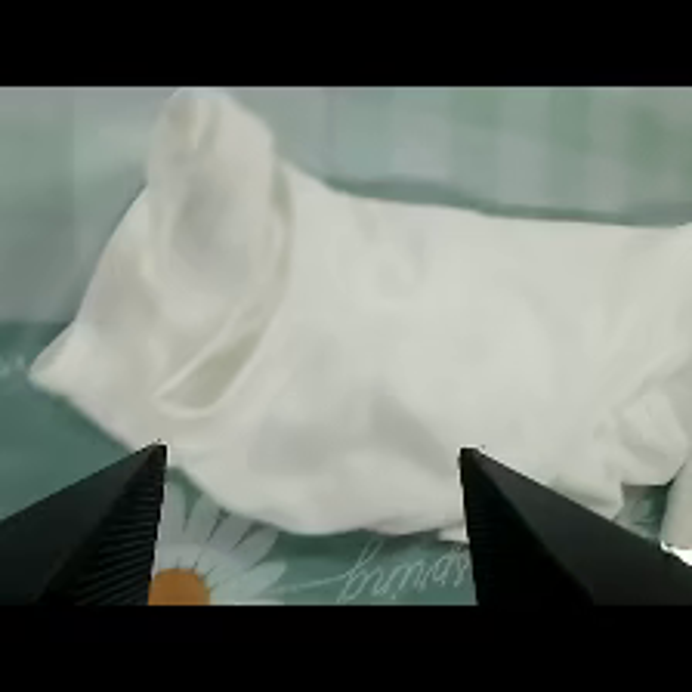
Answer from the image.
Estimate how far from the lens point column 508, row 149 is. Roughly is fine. About 41cm.
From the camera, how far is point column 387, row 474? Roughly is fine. About 38cm.
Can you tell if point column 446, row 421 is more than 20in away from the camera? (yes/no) No.
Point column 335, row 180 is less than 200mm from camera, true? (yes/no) No.
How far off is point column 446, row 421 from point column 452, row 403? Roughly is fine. About 1cm.
